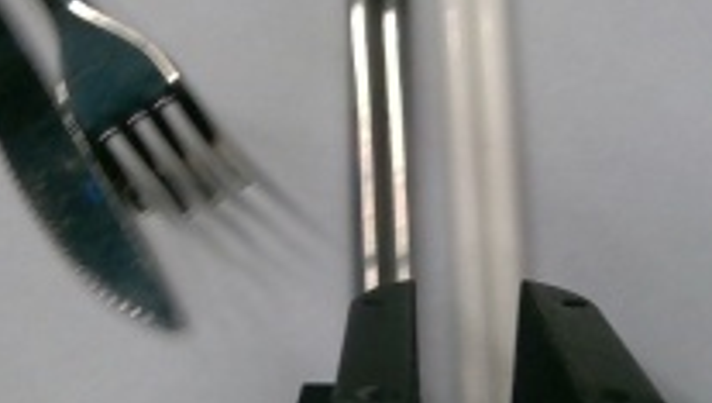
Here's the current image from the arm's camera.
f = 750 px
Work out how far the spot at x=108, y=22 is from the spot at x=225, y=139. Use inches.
About 1.6 in.
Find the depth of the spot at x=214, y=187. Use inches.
About 5.9 in.
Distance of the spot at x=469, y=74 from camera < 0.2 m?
Yes.
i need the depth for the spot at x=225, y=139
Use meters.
About 0.154 m.
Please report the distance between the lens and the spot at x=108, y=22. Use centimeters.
About 17.0 cm.
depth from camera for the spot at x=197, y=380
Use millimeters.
About 131 mm.
